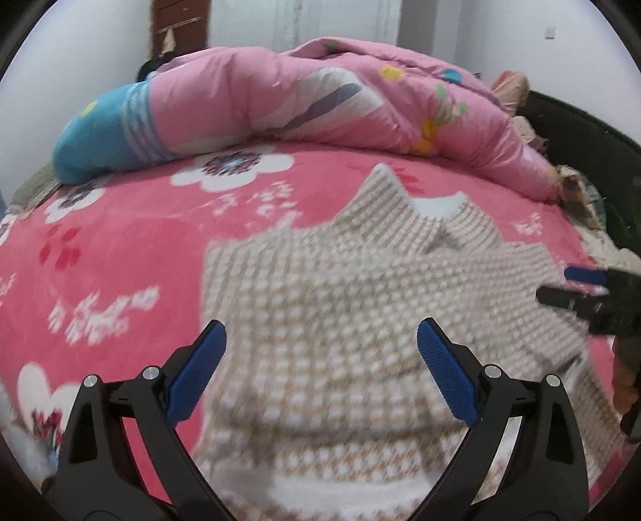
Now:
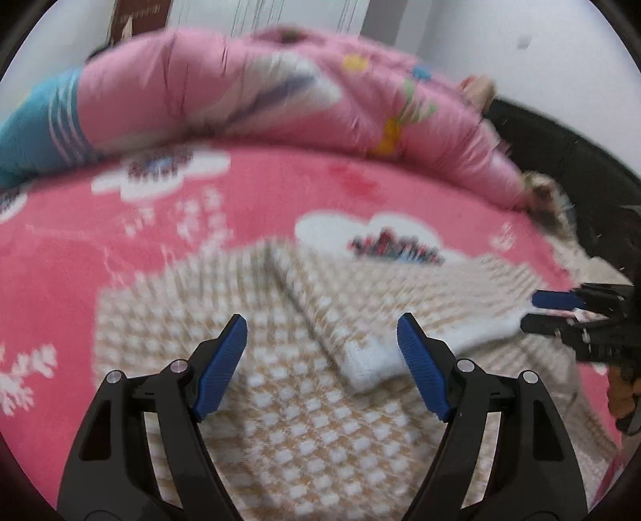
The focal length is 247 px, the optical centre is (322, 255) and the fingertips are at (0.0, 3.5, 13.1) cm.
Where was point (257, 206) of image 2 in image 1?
[320, 194]
